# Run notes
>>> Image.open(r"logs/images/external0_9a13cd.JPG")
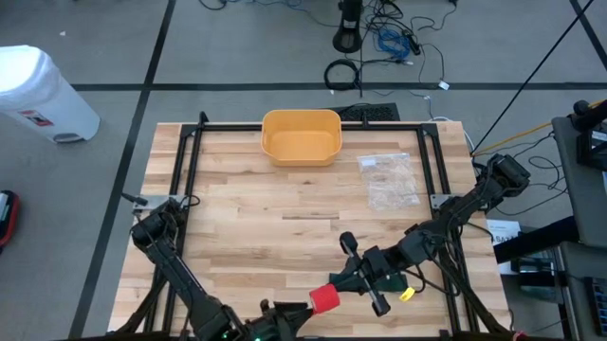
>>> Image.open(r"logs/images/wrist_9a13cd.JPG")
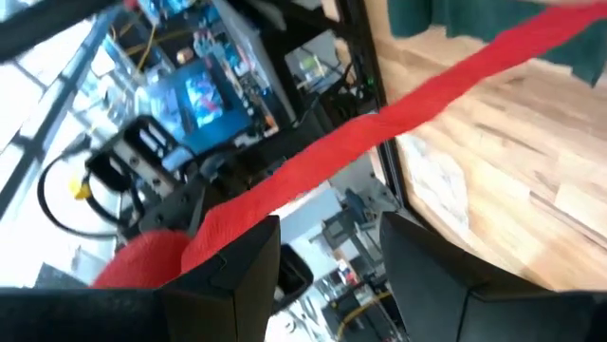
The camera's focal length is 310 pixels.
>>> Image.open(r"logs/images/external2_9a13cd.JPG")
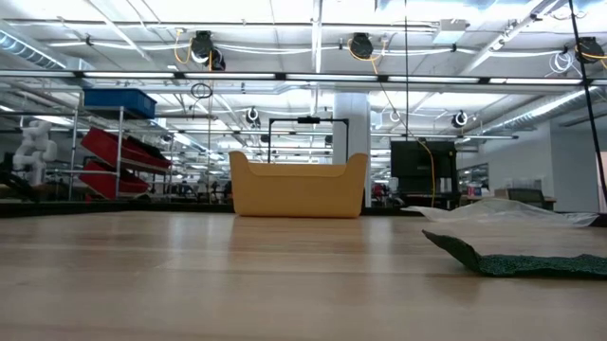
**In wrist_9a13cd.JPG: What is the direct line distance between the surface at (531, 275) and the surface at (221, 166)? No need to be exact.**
~0.52 meters

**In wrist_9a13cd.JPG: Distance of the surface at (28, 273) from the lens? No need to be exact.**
~1.78 meters

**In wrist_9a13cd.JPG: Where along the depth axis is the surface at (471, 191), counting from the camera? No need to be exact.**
~0.52 meters

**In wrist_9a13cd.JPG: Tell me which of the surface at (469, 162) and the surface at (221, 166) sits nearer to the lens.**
the surface at (221, 166)

